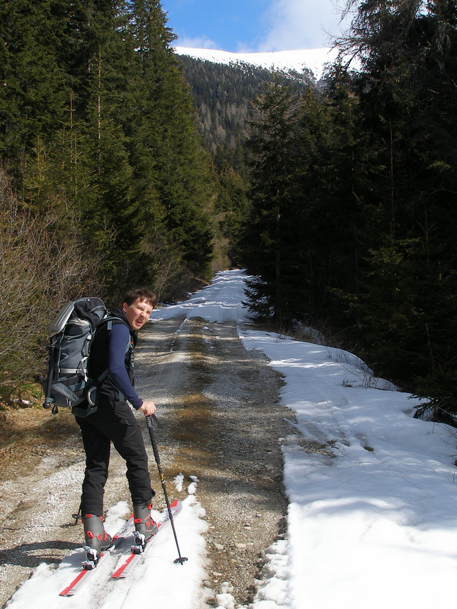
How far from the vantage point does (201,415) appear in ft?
23.1

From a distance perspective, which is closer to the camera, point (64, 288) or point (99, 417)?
point (99, 417)

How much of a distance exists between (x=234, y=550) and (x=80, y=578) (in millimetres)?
1239

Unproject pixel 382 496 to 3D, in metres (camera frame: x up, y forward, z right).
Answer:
(-1.85, 4.21, 1.49)

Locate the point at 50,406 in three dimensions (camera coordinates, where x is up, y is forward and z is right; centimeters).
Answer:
(-168, 718, -293)

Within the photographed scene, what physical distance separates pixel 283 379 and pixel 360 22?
39.6 feet

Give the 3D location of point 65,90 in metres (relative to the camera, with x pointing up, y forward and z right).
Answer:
(9.02, 19.41, -6.90)

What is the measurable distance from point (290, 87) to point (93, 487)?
20947mm

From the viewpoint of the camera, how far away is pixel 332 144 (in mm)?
17991

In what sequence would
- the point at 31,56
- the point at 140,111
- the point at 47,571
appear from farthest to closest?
the point at 140,111 → the point at 31,56 → the point at 47,571

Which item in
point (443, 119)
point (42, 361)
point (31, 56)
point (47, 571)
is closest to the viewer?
point (47, 571)

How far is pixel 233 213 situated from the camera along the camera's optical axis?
65906 mm

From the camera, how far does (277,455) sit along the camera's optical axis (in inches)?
218

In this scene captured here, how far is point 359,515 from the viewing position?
389cm

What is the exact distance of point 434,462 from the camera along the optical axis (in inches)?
204

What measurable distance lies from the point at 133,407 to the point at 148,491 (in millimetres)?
707

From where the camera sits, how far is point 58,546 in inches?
141

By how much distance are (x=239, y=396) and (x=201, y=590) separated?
507 cm

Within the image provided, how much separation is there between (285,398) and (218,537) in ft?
14.0

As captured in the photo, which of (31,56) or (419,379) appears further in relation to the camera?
(31,56)

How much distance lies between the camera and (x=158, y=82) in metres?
33.0

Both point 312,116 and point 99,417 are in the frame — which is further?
point 312,116

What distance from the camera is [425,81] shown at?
43.8 feet
